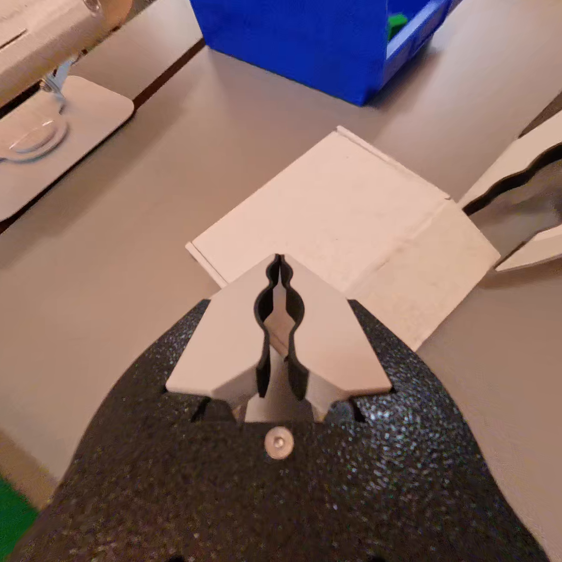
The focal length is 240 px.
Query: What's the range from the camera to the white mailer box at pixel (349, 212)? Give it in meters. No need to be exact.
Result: 0.16m.
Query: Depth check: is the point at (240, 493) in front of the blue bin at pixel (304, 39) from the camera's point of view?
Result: Yes.
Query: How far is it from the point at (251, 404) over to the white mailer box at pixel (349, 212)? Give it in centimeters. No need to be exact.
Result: 15cm.
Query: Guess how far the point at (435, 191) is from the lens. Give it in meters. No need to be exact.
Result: 0.16m.
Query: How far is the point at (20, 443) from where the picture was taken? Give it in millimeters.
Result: 177mm.
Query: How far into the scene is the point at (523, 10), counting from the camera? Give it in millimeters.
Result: 316mm.
